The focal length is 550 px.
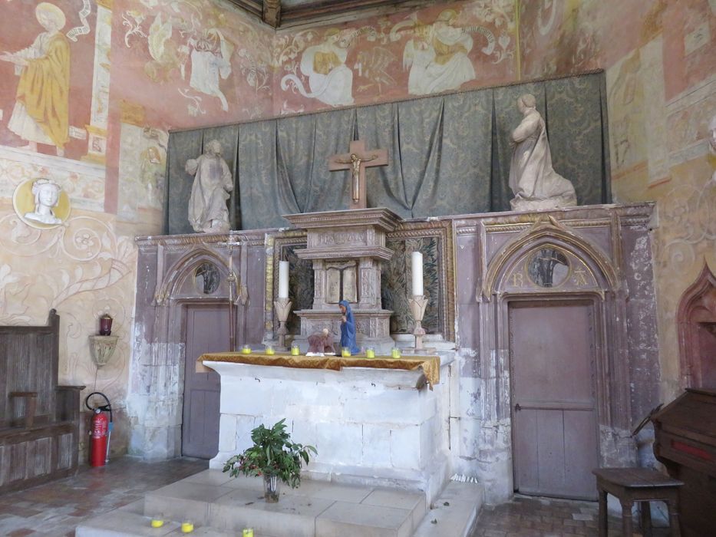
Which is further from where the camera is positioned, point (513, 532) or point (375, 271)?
point (375, 271)

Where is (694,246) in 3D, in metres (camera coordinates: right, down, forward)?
(3.04, -0.20, 4.94)

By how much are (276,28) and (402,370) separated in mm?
8331

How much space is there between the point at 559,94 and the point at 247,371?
4.86 m

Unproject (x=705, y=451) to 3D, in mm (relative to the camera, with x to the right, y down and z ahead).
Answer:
(2606, 1372, 4105)

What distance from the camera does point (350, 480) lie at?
4.96 meters

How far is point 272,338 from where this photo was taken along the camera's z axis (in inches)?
273

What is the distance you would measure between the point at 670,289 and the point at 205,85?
743 cm

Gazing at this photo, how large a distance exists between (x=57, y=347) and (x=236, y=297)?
2.22 meters

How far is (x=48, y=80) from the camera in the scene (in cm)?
689

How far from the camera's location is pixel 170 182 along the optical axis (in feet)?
27.1

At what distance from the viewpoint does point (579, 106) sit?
6.53 metres

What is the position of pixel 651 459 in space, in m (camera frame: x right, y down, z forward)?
(2.93, 1.91, 5.46)

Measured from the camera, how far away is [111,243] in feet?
24.7

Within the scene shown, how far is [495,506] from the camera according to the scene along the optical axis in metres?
5.66

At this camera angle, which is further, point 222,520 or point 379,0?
point 379,0

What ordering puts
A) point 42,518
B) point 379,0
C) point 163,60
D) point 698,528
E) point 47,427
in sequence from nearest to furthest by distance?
point 698,528 < point 42,518 < point 47,427 < point 163,60 < point 379,0

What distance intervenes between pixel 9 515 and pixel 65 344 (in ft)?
7.36

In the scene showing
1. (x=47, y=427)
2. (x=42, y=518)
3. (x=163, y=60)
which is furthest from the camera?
(x=163, y=60)

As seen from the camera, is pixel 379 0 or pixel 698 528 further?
pixel 379 0

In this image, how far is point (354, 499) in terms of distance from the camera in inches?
179

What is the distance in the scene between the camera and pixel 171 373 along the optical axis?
767cm

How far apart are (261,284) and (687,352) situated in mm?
4842
